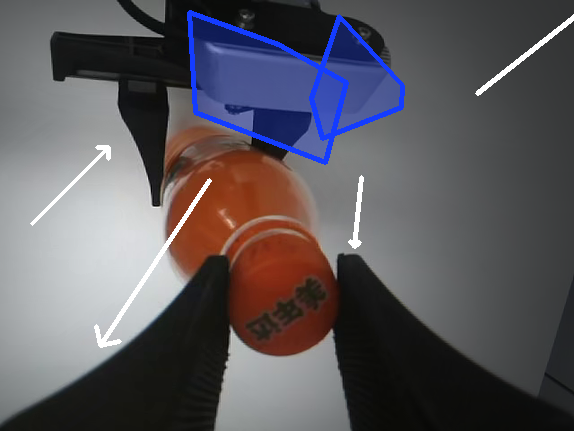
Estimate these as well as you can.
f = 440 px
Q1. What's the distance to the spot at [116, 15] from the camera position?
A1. The z-distance from the camera to the spot at [116, 15] is 12.0 inches.

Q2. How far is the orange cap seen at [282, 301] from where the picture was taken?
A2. Looking through the camera, the orange cap seen at [282, 301] is about 4.2 inches away.

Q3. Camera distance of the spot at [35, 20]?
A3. In this image, the depth of the spot at [35, 20] is roughly 11.6 inches.

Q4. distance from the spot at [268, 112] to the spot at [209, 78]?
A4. The real-world distance between the spot at [268, 112] and the spot at [209, 78] is approximately 4.2 inches.

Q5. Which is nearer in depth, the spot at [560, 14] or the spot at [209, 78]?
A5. From the camera's viewpoint, the closer of the spot at [560, 14] and the spot at [209, 78] is the spot at [209, 78].

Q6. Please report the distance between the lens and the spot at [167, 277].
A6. The camera sees the spot at [167, 277] at a depth of 13.5 inches.

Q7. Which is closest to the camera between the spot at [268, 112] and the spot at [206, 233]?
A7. In the comparison between the spot at [268, 112] and the spot at [206, 233], the closer to the camera is the spot at [206, 233].

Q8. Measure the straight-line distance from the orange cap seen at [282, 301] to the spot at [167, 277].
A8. The spot at [167, 277] lies at a distance from the orange cap seen at [282, 301] of about 10.1 inches.

